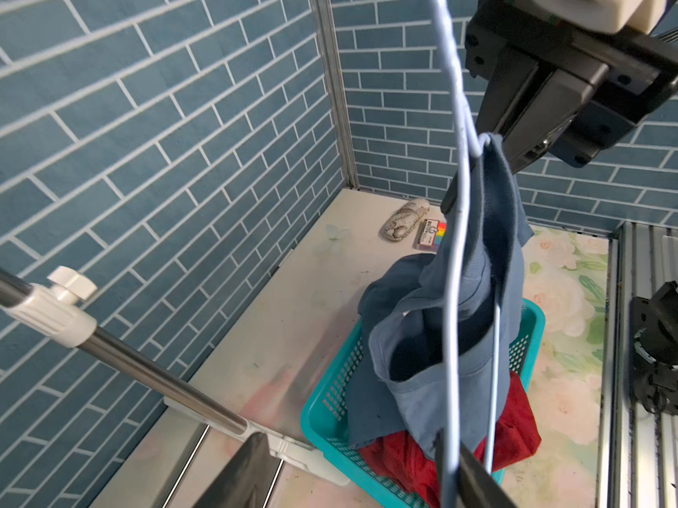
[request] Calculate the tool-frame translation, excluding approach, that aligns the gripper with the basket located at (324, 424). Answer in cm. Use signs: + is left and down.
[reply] [+4.0, +30.3]
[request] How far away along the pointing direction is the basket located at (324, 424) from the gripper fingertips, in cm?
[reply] 22.8
